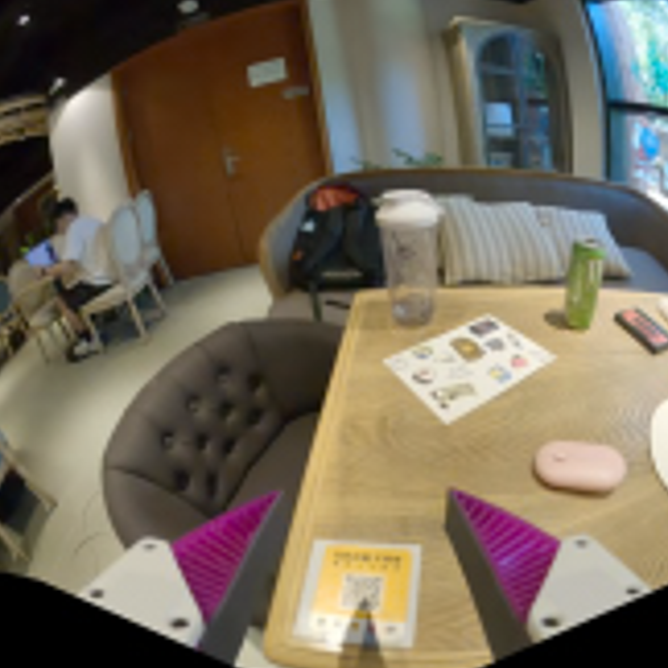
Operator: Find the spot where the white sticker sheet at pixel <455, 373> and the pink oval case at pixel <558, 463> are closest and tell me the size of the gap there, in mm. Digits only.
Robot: 105
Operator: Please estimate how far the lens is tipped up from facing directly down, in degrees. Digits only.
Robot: 58
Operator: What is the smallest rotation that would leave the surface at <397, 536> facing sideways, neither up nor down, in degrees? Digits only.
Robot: 90
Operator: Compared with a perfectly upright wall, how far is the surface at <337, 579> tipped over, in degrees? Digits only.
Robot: 89
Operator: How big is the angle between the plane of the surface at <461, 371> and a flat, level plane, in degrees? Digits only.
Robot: 1
